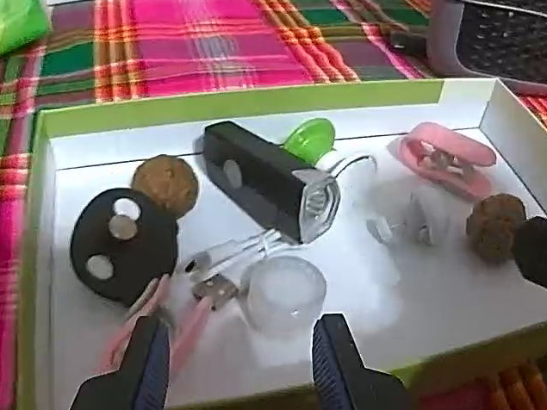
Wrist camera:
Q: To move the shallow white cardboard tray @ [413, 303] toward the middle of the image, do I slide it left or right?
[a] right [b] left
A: b
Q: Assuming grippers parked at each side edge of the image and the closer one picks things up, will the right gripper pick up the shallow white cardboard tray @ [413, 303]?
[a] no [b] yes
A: b
